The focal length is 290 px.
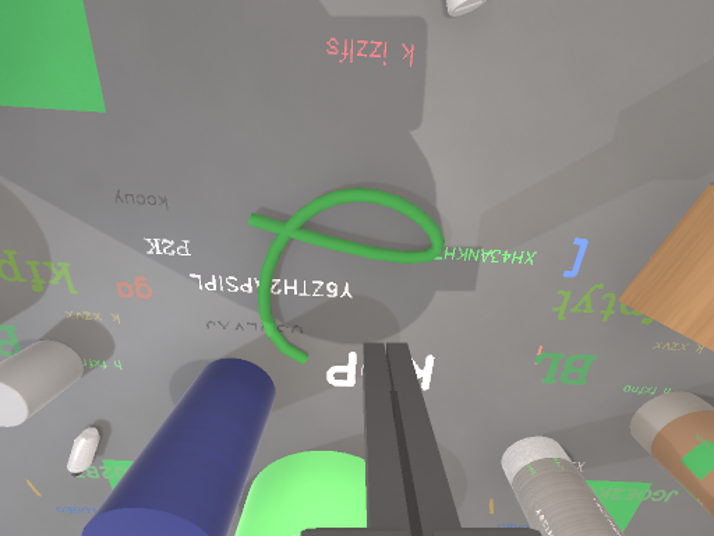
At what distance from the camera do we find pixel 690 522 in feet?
0.743

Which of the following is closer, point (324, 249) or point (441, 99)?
point (441, 99)

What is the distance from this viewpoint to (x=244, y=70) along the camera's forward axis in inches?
4.87

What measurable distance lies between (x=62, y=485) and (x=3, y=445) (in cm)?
4.7

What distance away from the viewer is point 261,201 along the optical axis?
0.143 metres

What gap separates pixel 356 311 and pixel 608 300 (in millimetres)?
140

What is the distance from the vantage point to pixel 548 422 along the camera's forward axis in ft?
0.627

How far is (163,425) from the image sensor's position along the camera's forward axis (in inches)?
5.30

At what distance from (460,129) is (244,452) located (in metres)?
0.179

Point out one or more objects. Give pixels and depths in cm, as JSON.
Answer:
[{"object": "plug", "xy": [82, 451], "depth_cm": 18.4}, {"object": "cylinder", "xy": [194, 459], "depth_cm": 11.7}]

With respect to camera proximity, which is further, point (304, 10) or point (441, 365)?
point (441, 365)

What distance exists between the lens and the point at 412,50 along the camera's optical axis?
121mm

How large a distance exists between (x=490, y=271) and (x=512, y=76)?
9.0 cm

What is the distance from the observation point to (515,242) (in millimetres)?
150

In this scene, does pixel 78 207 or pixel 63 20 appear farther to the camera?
pixel 78 207

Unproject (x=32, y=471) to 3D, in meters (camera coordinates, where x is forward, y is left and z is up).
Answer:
(0.207, 0.231, -0.145)

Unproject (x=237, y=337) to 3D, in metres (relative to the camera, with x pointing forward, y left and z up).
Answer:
(0.169, 0.069, -0.040)

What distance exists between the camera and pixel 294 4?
116 mm
